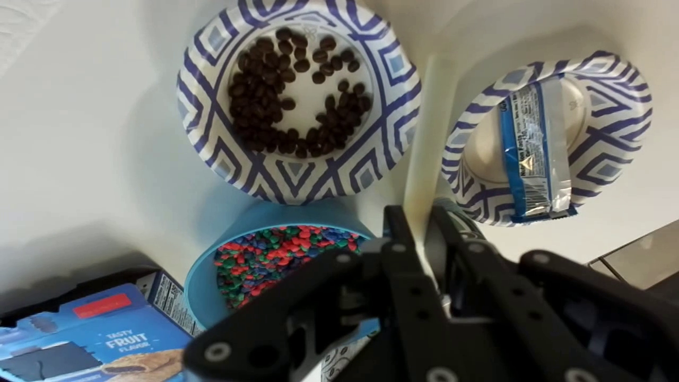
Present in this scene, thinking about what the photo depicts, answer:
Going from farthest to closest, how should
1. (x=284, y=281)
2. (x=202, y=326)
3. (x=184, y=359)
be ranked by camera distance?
(x=202, y=326) → (x=284, y=281) → (x=184, y=359)

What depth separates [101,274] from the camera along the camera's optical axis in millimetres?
367

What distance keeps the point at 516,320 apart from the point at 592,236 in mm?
404

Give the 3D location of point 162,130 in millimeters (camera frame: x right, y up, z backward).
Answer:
(-128, 44, -276)

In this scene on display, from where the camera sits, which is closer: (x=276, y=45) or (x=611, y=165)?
(x=276, y=45)

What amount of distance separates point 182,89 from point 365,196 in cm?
17.1

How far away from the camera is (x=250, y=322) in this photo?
3.63 inches

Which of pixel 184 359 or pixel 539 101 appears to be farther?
pixel 539 101

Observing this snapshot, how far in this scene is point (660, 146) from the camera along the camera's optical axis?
34.7cm

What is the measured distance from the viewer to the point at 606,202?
0.39 m

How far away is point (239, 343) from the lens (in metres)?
0.09

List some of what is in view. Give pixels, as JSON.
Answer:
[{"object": "white spoon", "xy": [431, 127]}]

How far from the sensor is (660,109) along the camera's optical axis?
31.9 centimetres

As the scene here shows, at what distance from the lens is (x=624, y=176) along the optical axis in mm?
366

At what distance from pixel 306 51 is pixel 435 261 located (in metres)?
0.17

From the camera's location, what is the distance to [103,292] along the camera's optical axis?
0.33 metres

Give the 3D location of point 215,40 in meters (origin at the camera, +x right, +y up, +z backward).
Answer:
(-0.068, 0.082, -0.209)

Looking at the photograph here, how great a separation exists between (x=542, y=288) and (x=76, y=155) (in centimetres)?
30.8
